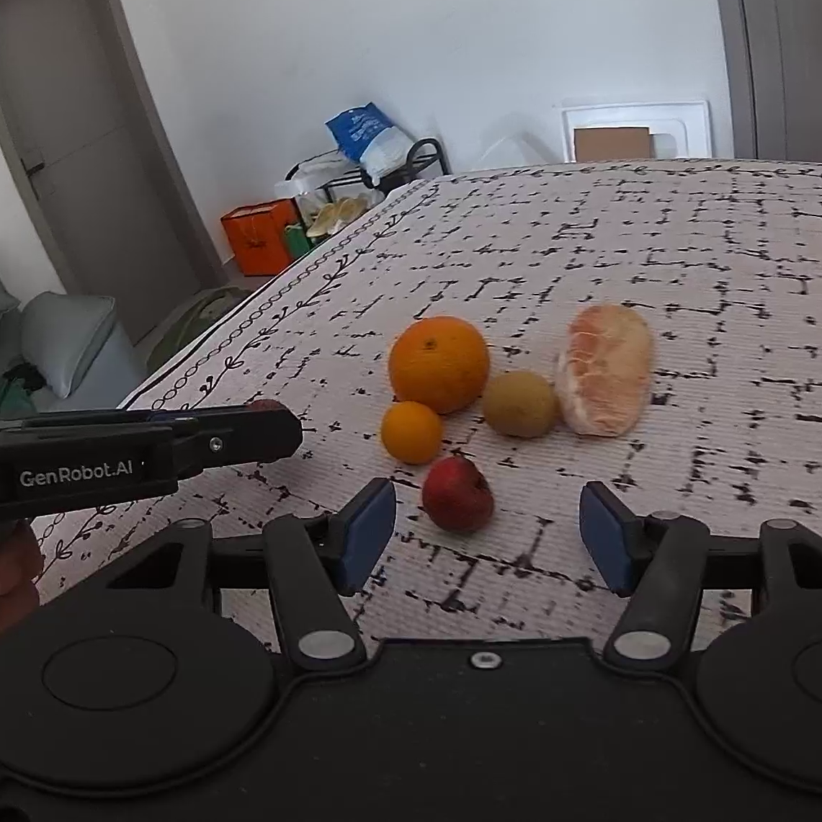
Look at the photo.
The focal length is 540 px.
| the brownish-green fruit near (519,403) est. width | 3.0 cm. |
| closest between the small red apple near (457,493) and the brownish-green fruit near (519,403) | The small red apple. |
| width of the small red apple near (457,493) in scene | 2.3 cm. |
